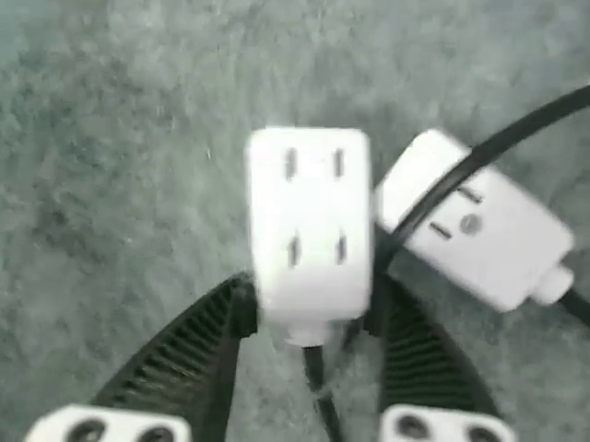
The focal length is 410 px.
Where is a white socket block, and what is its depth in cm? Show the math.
Pixel: (310, 221)
Opposite edges: (305, 127), (315, 323)
Apparent span = √((315 − 305)² + (323 − 127)²) = 196 px
Actual span ≈ 5.3 cm
Depth = focal length × actual span / apparent span = 410 × 5.3 / 196 = 11.1 cm
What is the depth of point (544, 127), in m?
0.113
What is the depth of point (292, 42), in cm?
13.1
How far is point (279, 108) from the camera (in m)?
0.133
